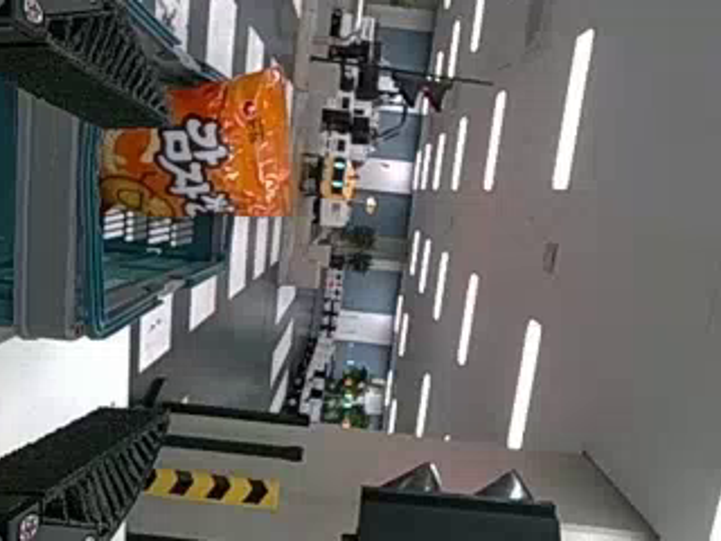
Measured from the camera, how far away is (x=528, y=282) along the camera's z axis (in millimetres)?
4582

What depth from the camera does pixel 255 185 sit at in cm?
49.1

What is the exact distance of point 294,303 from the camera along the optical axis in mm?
8644

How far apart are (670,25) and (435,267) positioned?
6.663 meters

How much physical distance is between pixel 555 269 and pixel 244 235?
2699 millimetres

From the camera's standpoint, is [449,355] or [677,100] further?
[449,355]

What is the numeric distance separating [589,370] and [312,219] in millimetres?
5676

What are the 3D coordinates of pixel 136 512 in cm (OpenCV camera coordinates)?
(-113.9, 123.3, 244.9)

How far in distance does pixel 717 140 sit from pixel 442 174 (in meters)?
7.395

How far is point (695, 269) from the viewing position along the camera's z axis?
2412 millimetres

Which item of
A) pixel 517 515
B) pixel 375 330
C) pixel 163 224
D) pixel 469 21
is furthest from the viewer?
pixel 375 330

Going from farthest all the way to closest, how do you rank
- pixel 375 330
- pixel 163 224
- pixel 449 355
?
pixel 375 330, pixel 449 355, pixel 163 224

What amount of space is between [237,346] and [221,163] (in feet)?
14.435

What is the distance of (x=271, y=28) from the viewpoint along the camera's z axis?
14.889 feet

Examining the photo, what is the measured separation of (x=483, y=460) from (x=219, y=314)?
224.8cm

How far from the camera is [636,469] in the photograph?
8.751 ft

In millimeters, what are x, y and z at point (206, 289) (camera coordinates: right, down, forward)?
(-1106, 137, 3482)

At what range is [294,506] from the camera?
96.20 inches

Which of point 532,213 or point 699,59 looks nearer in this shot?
point 699,59

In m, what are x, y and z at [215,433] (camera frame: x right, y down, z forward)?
(-0.900, 1.013, 3.005)

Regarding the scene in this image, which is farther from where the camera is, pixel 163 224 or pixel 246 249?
pixel 246 249

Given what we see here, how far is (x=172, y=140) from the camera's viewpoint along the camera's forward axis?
433 mm

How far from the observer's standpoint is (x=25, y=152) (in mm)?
253
